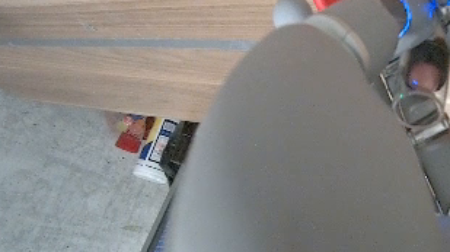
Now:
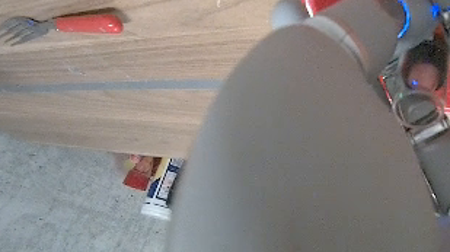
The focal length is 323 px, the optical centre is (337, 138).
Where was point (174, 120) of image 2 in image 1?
[176, 79]
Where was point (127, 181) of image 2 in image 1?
[119, 143]
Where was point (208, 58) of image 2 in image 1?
[217, 20]
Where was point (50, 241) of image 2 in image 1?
[44, 196]
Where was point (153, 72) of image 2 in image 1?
[164, 30]
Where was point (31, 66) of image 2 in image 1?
[44, 20]
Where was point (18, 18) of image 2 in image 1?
out of view
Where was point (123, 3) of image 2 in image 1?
out of view
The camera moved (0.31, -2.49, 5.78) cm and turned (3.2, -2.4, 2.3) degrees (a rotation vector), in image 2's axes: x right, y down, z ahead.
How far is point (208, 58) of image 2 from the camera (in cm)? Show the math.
In image 1: (217, 20)
Lens distortion: small, but non-square pixels can throw off triangulation
Estimated depth ≈ 32.7 cm
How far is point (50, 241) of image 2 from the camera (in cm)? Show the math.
In image 1: (44, 196)
Lens distortion: small, but non-square pixels can throw off triangulation
Estimated depth ≈ 94.1 cm
